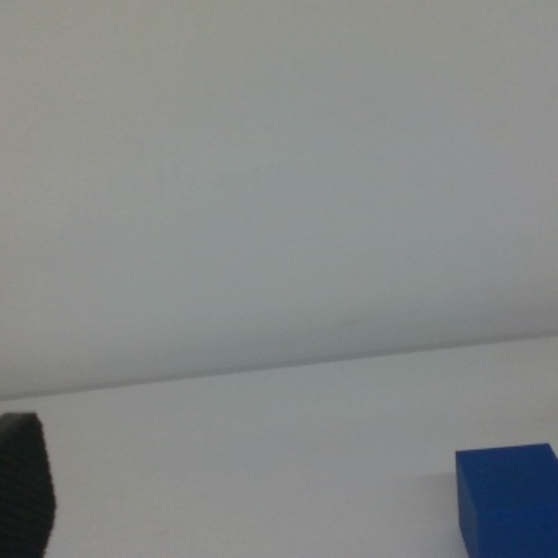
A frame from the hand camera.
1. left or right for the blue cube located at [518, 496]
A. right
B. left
A
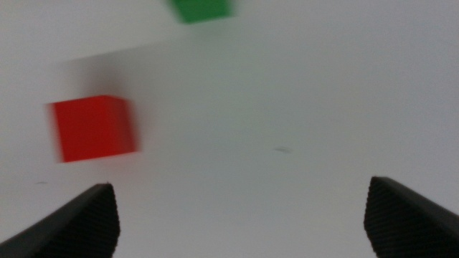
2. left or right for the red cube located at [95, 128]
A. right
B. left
B
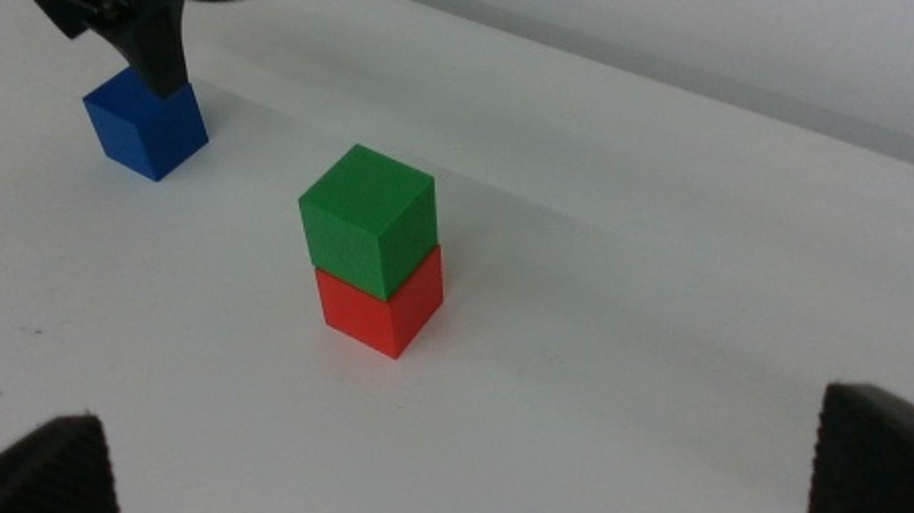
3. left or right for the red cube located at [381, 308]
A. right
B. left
B
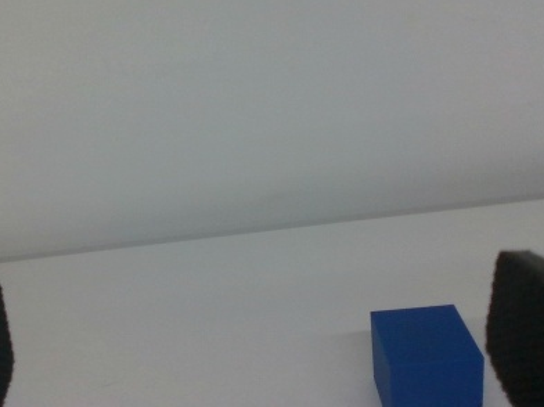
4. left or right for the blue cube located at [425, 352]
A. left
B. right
B
